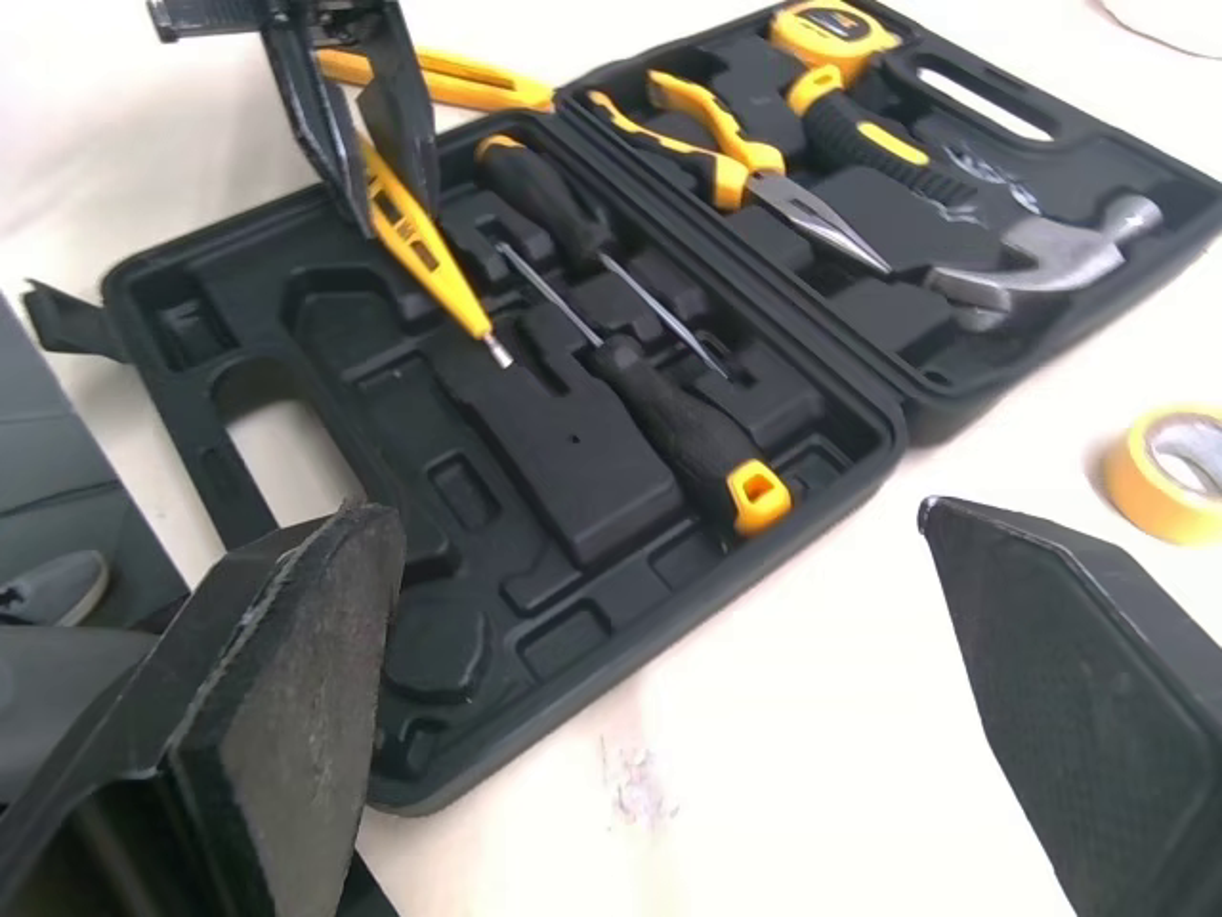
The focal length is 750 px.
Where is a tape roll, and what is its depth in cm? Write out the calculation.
Pixel: (1165, 469)
Endpoints: (1163, 409), (1163, 539)
Apparent span = 539 − 409 = 130 px
True span ≈ 4.5 cm
Depth = focal length × true span / apparent span = 750 × 4.5 / 130 = 26.0 cm
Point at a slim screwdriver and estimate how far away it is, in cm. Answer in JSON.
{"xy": [516, 170], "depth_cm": 31.1}
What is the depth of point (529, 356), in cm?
26.9
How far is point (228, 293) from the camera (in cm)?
27.7
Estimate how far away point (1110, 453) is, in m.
0.263
